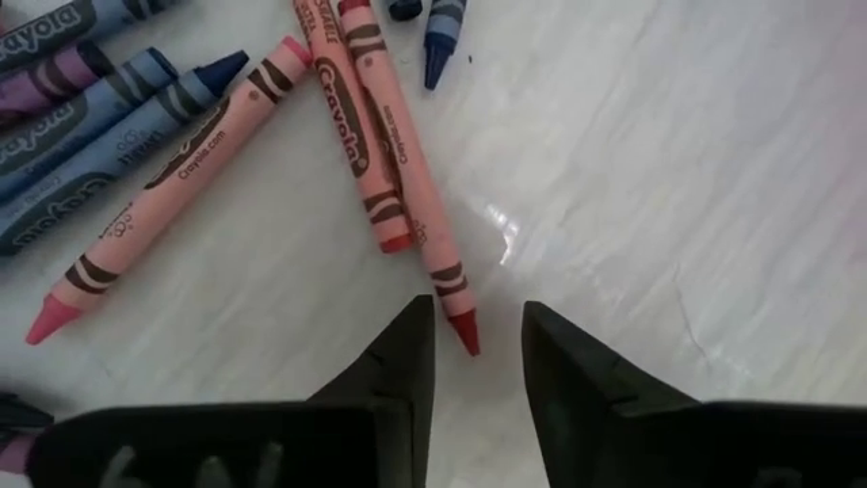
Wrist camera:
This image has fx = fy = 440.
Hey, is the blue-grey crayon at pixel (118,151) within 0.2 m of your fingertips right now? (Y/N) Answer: Y
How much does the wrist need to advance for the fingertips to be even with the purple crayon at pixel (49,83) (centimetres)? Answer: 0.6 cm
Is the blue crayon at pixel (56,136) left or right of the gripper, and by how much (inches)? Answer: left by 3.7 in
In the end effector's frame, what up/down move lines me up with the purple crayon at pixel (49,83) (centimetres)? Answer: up by 5.6 cm
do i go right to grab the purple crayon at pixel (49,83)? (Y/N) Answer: N
